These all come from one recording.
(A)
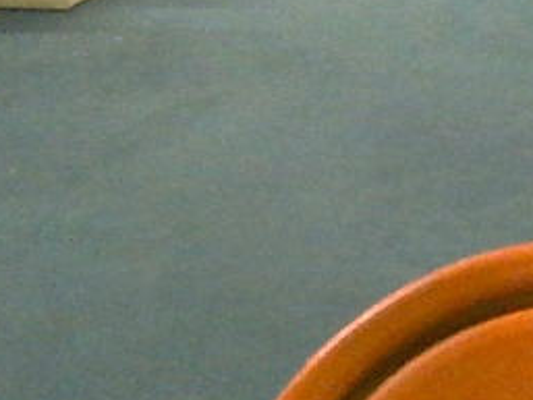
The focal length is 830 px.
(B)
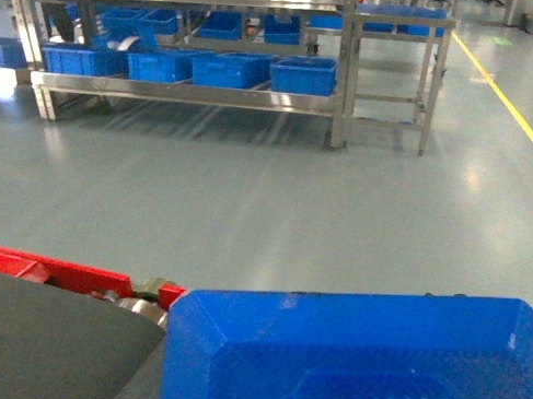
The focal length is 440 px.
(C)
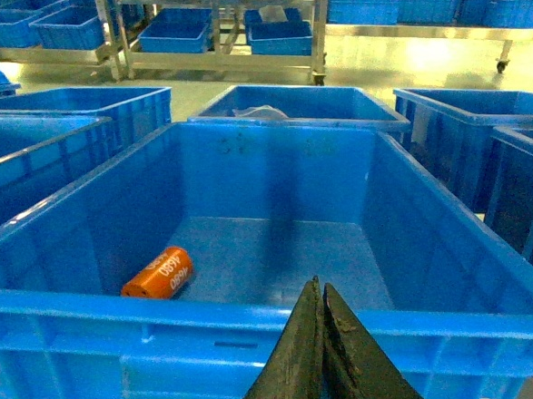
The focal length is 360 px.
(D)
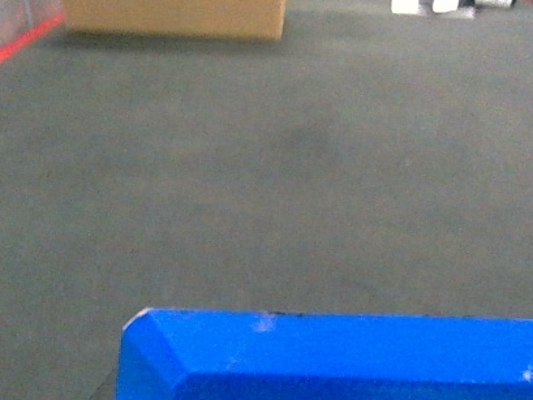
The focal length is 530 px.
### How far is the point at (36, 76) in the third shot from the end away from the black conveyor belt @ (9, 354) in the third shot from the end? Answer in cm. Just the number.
291.4

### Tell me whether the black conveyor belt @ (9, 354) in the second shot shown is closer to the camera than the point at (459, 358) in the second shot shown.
No.

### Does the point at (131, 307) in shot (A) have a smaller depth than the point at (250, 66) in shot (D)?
Yes.

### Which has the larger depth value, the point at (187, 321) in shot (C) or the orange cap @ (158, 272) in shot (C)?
orange cap @ (158, 272) in shot (C)

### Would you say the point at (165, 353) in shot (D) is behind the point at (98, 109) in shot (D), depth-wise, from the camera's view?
No.

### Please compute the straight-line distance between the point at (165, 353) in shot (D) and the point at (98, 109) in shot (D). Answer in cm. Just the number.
76.5

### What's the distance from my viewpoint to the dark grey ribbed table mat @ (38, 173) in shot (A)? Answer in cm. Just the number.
74.8

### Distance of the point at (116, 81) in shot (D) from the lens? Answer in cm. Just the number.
88.2

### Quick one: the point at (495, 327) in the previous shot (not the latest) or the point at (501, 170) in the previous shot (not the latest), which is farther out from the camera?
point at (501, 170) in the previous shot (not the latest)

